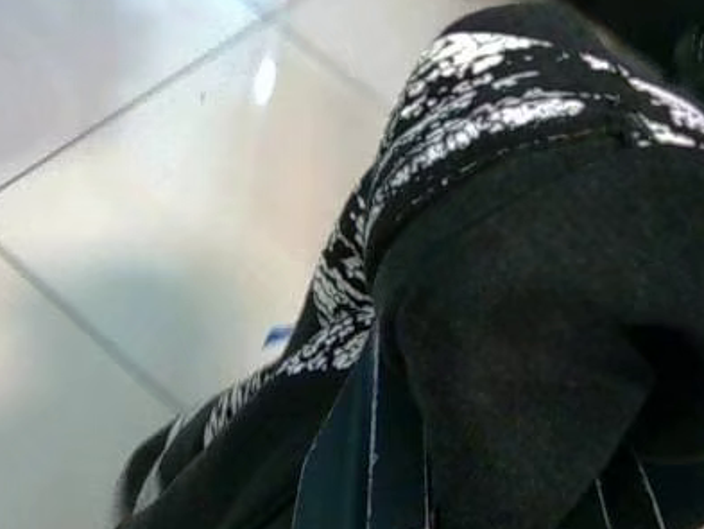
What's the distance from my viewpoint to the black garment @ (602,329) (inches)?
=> 2.5
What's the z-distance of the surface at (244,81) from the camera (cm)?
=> 109.1
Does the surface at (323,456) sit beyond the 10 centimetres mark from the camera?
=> No
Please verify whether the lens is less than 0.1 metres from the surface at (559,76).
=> Yes
